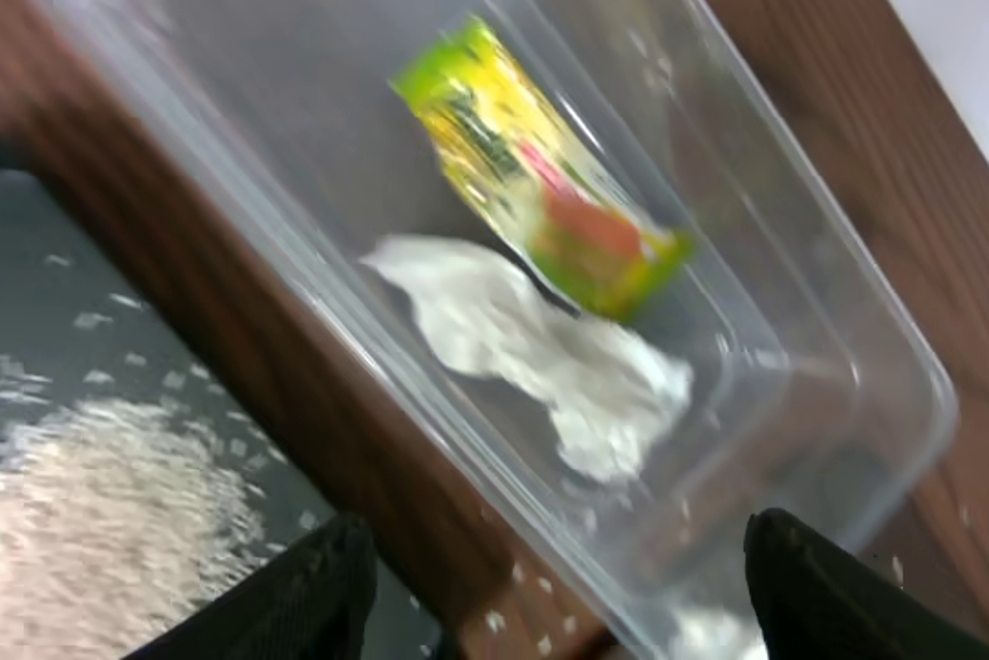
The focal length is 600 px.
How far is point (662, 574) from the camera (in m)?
0.281
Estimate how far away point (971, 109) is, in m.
0.309
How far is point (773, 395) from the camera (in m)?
0.293
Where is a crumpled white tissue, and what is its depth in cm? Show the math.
Pixel: (543, 358)
Opposite edges: (361, 260), (662, 434)
Apparent size = √((662 − 361)² + (434 − 260)²) = 348 px
Physical size ≈ 14.2 cm
Depth = focal length × physical size / apparent size = 600 × 14.2 / 348 = 24.5 cm
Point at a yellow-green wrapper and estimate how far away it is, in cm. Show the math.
Pixel: (533, 175)
Opposite edges: (421, 54), (648, 296)
Apparent size = √((648 − 421)² + (296 − 54)²) = 332 px
Physical size ≈ 12.8 cm
Depth = focal length × physical size / apparent size = 600 × 12.8 / 332 = 23.1 cm
